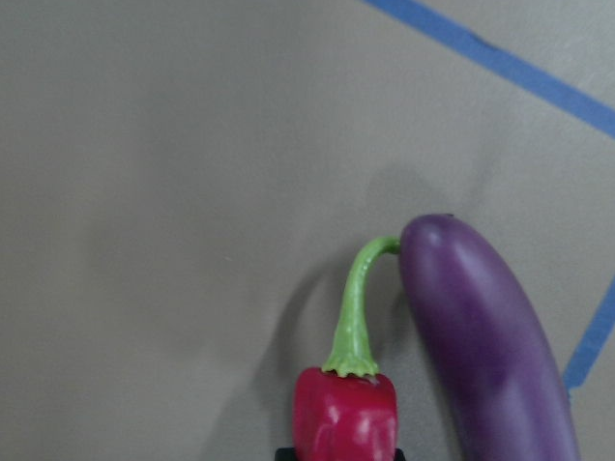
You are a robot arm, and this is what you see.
Taking 100mm as the threshold, is the spot at (363,131) beyond it from the camera? -> Yes
What's the camera's distance to the spot at (392,255)? -> 183mm
I want to know how far the spot at (90,200) is from the camera. -> 182mm
distance camera the spot at (476,62) -> 180mm
camera to the spot at (391,226) distance pls -> 183mm
